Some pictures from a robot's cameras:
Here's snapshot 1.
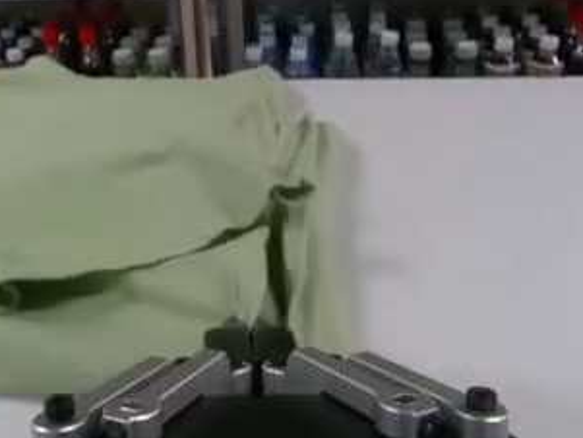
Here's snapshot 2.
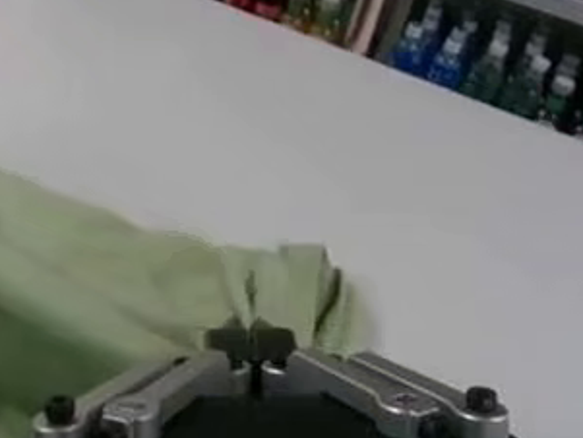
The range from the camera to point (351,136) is 51 centimetres.
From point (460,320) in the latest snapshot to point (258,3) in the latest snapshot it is 112 centimetres.
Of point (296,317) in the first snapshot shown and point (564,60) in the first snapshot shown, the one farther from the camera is point (564,60) in the first snapshot shown.
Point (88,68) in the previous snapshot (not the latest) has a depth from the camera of 119 centimetres.
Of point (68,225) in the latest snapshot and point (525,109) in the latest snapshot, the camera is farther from point (525,109) in the latest snapshot.
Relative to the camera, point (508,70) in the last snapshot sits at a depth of 132 centimetres.
